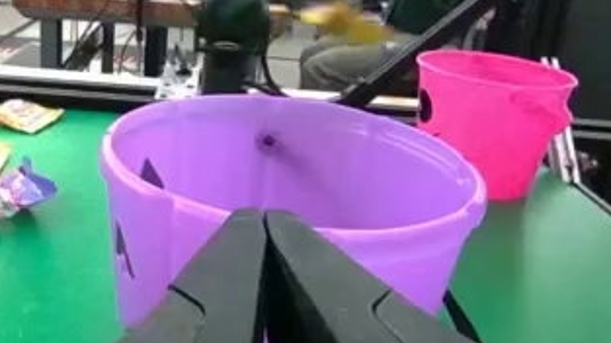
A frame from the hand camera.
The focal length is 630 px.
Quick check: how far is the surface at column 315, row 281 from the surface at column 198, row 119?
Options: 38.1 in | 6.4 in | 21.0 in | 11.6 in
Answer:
11.6 in
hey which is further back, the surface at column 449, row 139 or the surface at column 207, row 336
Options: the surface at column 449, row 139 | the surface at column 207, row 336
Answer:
the surface at column 449, row 139
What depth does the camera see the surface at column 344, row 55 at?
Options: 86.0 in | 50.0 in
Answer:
86.0 in
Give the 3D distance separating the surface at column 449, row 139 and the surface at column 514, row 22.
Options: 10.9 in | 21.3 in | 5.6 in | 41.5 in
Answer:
10.9 in
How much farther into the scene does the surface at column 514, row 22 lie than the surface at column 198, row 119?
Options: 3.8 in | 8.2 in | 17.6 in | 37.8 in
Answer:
17.6 in
